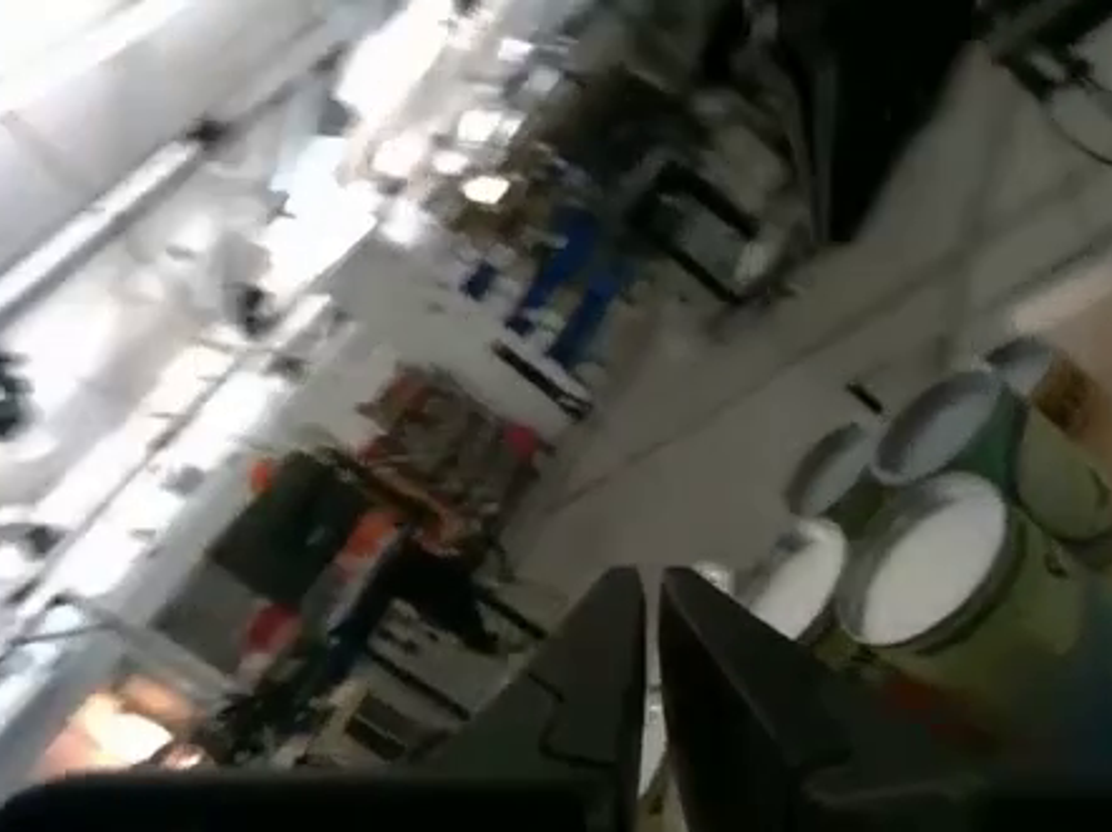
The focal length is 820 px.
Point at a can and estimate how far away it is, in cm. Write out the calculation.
Position in the image: (974, 604)
Endpoints: (969, 713), (1081, 568)
Size in the image = √((1081 - 969)² + (713 - 568)²) = 183 px
Real size ≈ 5.7 cm
Depth = focal length · real size / size in the image = 820 · 5.7 / 183 = 25.5 cm
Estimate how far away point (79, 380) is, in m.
4.06
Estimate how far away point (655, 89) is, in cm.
410.2
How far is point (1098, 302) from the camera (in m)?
0.43
